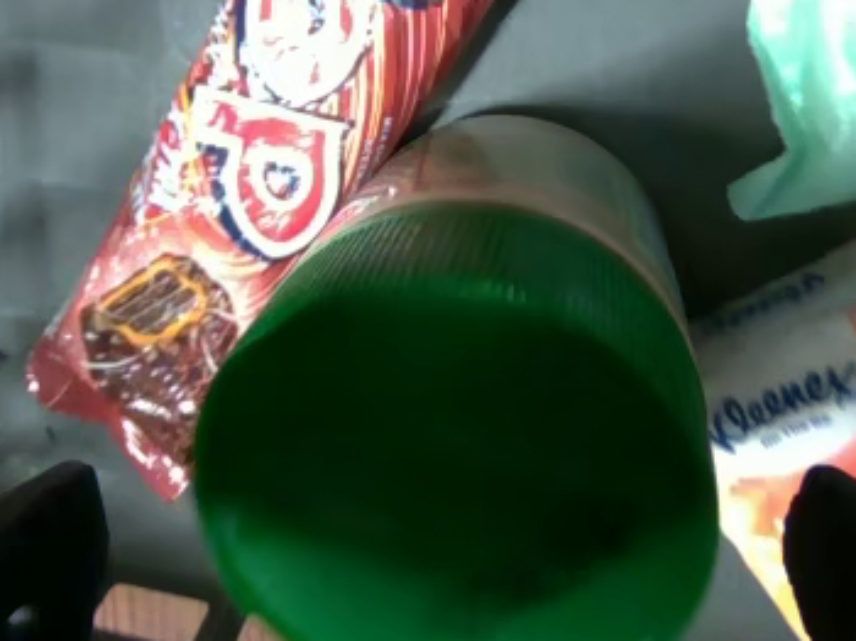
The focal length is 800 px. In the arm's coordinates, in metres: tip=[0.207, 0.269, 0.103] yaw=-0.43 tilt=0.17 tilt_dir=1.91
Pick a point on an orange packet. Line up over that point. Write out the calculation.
Orange packet: pixel (832, 385)
Going straight down, the gripper lands at: (431, 509)
Offset right in the picture: about 0.066 m
Offset up in the picture: about -0.010 m (as if seen from straight overhead; perspective puts the point's pixel above the landing spot)
Picture right, in the arm's axes = (cos(yaw), sin(yaw)) = (cos(-0.43), sin(-0.43)) = (0.909, -0.417)
Picture up, in the arm's axes = (-sin(yaw), cos(yaw)) = (0.417, 0.909)
Move = offset right * picture right + offset up * picture up = 0.066 * (0.909, -0.417) + (-0.010) * (0.417, 0.909) = (0.056, -0.037) m
Target = tip + move = (0.207, 0.269) + (0.056, -0.037) = (0.263, 0.232) m
Distance to move = sqrt(0.056^2 + (-0.037)^2) = 0.067 m
Lined up to begin with (within 0.02 m)? 0.067 >= 0.02, so no
